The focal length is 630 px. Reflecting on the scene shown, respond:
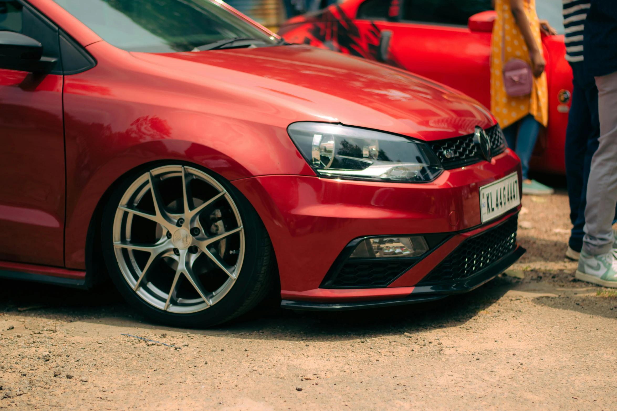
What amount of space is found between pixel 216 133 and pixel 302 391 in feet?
3.20

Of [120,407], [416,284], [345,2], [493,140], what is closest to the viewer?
[120,407]

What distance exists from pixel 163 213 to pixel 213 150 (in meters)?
0.39

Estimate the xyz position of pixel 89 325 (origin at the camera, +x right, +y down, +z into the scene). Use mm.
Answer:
(-922, 508, 2662)

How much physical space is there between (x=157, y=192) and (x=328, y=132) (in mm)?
735

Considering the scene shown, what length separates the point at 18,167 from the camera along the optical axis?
8.59 feet

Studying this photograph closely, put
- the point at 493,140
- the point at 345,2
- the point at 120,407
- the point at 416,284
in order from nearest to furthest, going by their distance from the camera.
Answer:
the point at 120,407
the point at 416,284
the point at 493,140
the point at 345,2

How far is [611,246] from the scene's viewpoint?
3.13 metres

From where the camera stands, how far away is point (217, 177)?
239cm

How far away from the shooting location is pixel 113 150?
2457 millimetres

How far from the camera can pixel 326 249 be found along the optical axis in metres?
2.32

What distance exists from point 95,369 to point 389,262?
3.72ft

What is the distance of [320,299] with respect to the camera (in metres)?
2.39

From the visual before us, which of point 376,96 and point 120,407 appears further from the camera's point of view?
point 376,96

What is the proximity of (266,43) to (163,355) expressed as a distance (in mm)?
1788

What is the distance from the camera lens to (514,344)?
2406mm

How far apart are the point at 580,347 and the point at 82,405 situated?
1785mm

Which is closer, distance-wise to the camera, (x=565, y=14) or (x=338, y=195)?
(x=338, y=195)

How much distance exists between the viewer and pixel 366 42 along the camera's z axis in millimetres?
5285

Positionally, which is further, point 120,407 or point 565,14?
point 565,14

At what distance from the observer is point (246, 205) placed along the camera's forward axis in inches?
93.0

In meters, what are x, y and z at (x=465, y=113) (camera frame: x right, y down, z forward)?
(0.69, -0.40, 2.77)

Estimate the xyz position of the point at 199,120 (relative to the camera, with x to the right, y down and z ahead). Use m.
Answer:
(-0.41, -0.32, 2.38)
